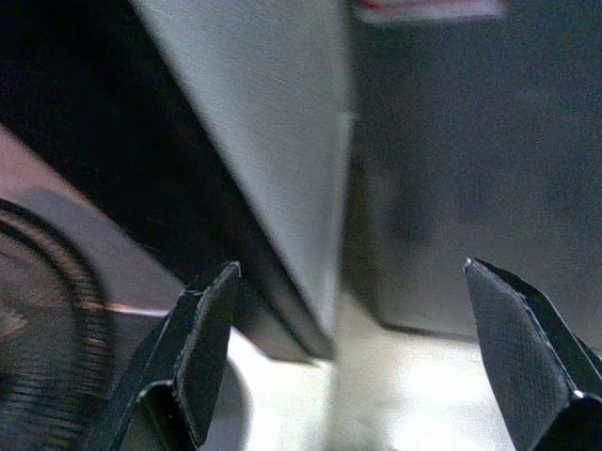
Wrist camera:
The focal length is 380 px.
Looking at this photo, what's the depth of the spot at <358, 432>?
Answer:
64.2cm
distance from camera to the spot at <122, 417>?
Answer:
6.2cm
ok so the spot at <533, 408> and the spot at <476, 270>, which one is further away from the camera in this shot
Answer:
the spot at <476, 270>
